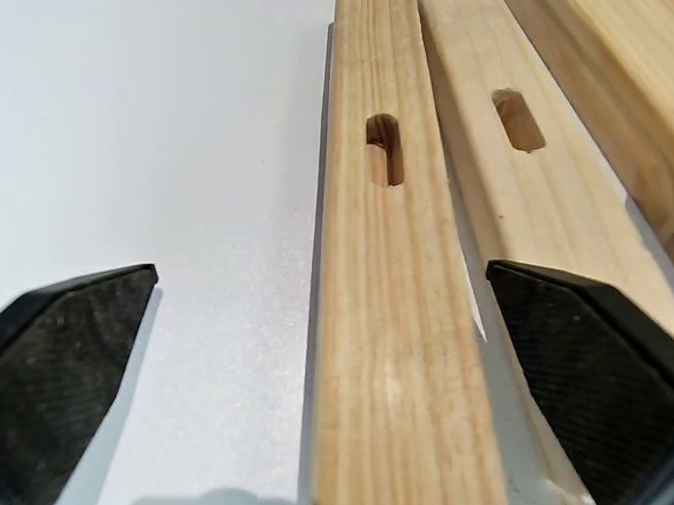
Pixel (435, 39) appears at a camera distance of 16 cm.
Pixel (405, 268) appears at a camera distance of 9 cm.
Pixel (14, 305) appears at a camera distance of 6 cm.
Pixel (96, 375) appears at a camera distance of 7 cm.
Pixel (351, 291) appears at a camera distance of 9 cm.
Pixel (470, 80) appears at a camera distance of 14 cm.
